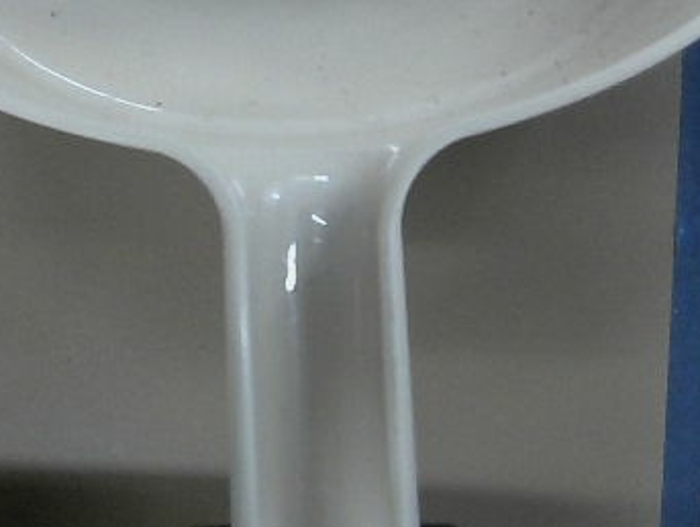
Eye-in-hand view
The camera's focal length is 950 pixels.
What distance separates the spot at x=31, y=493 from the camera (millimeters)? 234 mm.
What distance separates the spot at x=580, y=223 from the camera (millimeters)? 238 mm.
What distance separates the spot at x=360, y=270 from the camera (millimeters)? 158 mm.
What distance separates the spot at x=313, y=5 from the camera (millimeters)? 211 mm.
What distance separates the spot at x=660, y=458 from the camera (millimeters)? 242 mm.
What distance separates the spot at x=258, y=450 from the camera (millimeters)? 153 mm.
